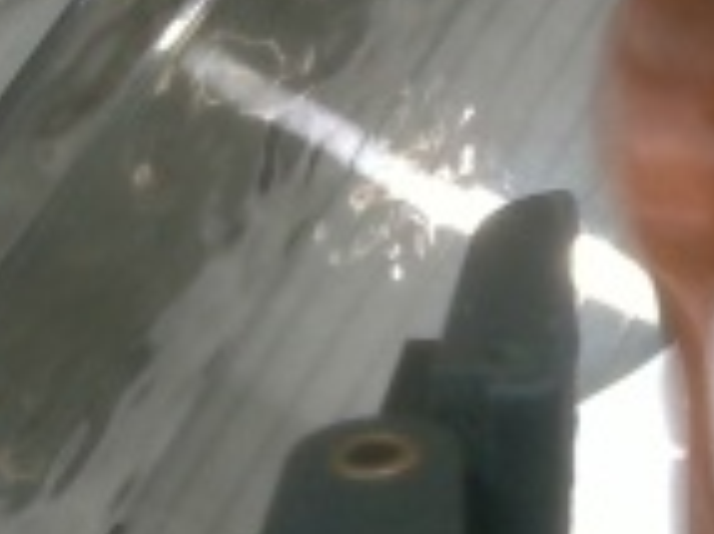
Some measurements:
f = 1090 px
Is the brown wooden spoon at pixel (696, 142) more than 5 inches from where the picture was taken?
yes
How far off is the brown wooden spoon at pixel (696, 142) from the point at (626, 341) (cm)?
roughly 4.3 centimeters
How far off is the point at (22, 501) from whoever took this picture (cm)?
Roughly 21.0 centimeters from the viewpoint.
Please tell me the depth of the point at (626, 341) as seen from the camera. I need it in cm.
21.2 centimeters.
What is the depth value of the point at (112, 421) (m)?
It's 0.240 meters away.
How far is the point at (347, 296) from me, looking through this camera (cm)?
I'd estimate 23.3 centimeters.
